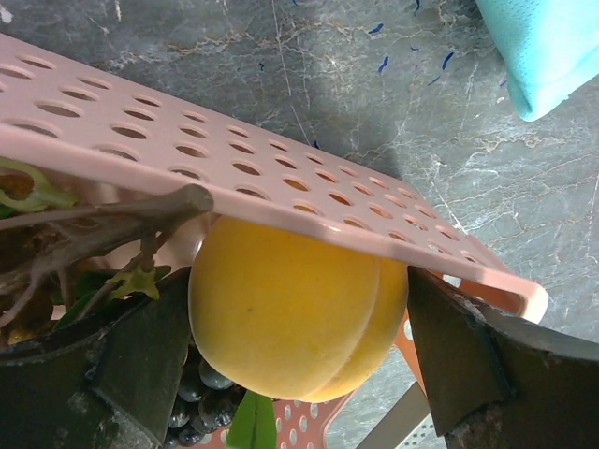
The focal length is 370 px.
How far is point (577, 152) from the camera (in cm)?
18.9
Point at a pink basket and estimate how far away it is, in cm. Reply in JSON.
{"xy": [80, 122], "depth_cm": 7.4}
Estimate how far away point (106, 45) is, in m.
0.121
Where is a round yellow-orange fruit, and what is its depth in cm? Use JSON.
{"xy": [296, 315], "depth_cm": 10.0}
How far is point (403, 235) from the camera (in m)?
0.099
